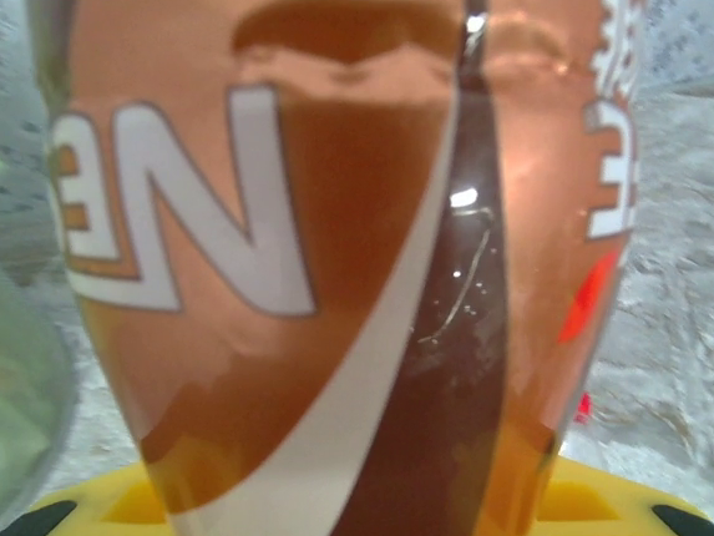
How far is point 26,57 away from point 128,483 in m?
0.419

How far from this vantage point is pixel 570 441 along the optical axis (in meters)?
0.381

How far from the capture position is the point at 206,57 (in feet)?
0.160

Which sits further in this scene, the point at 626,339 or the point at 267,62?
the point at 626,339

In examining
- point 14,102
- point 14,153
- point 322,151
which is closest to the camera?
point 322,151

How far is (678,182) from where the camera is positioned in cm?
52.8

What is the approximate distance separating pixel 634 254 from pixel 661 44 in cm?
27.9

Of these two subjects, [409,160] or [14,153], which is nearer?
[409,160]

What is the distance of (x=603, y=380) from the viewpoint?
1.338 feet

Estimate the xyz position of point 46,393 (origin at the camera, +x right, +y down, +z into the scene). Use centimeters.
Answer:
(-22.0, 8.9, 34.1)

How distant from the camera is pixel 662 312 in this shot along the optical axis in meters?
0.444

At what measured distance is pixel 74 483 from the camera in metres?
0.348

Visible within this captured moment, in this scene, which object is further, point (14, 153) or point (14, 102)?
point (14, 153)

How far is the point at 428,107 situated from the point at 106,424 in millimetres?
403

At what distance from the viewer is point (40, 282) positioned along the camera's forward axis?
432 millimetres

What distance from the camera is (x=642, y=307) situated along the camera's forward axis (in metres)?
0.446

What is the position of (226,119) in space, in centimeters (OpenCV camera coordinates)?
(-1.3, -1.5, 4.8)

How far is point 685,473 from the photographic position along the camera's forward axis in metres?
0.372

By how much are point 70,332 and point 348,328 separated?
43.4cm

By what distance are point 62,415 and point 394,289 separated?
39.9 cm

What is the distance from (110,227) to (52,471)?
388 millimetres

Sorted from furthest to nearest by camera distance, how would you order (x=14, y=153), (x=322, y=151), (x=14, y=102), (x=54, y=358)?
(x=14, y=153) > (x=14, y=102) > (x=54, y=358) > (x=322, y=151)

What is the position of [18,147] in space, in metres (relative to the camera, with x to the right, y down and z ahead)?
(-0.302, -0.107, 0.429)
